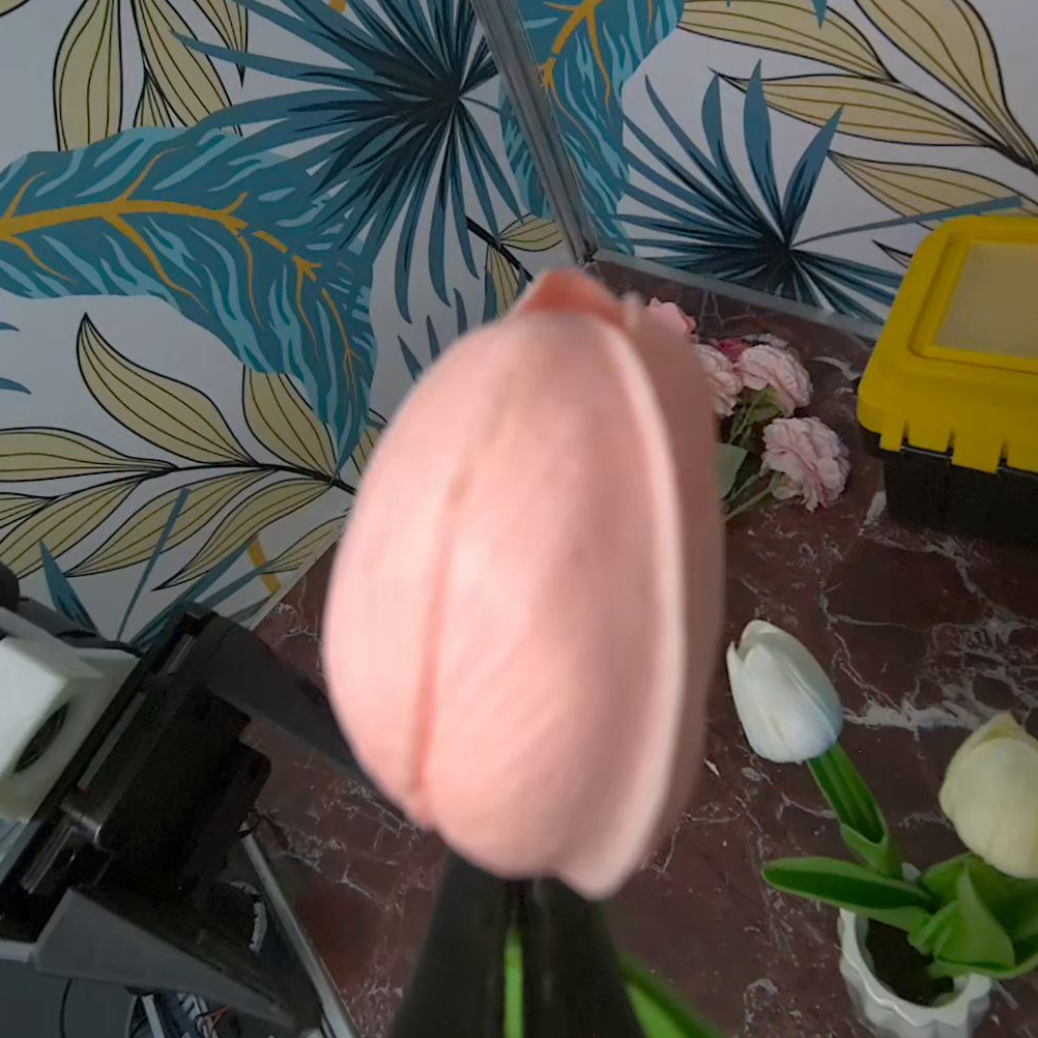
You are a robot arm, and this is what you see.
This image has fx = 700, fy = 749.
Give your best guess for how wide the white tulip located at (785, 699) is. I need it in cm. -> About 3.3 centimeters
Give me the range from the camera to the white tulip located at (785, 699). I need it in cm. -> About 24.4 centimeters
